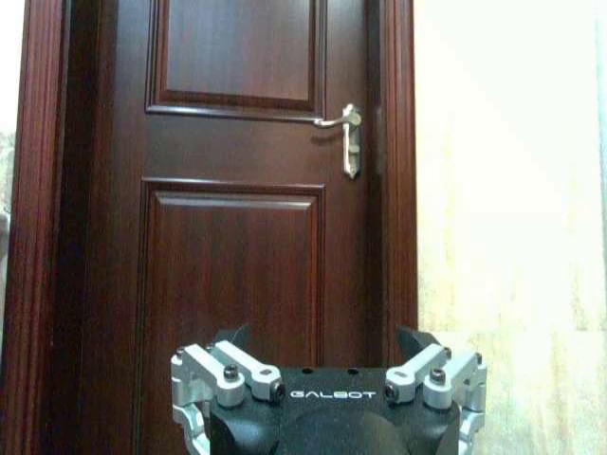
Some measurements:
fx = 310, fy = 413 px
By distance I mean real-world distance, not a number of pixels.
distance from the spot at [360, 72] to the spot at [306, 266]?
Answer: 0.411 m.
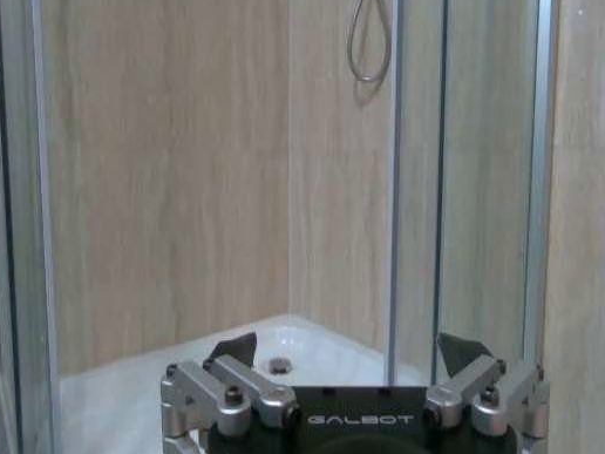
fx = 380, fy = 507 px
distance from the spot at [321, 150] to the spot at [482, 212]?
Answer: 0.561 m.
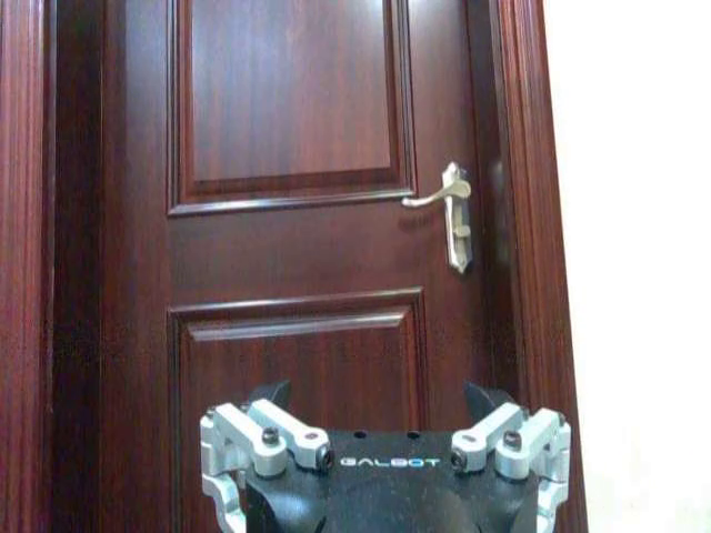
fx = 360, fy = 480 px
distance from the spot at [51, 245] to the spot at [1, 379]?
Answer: 0.149 m.
